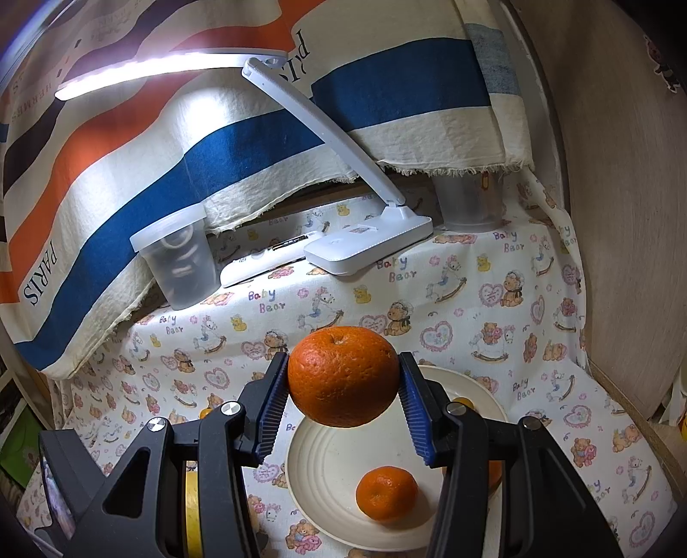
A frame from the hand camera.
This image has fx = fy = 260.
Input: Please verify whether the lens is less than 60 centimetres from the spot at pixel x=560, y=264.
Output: yes
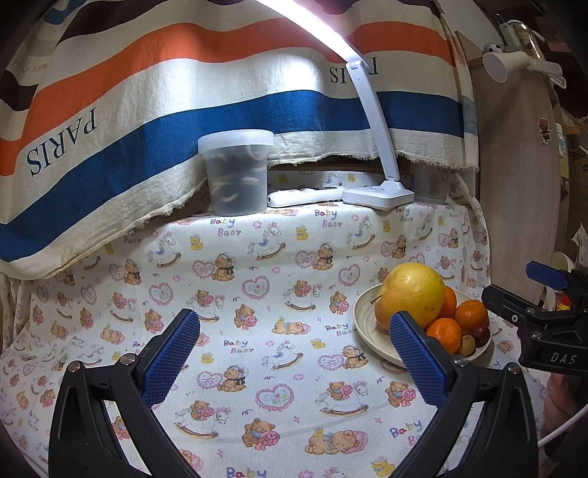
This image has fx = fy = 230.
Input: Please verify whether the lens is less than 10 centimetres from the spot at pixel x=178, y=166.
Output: no
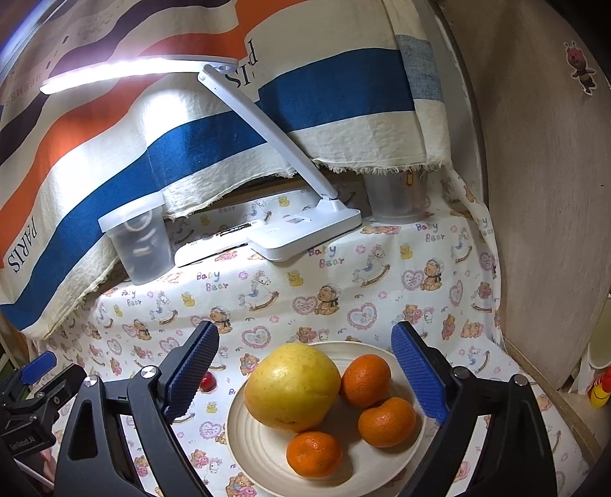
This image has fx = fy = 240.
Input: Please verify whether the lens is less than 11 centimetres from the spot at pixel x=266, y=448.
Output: no
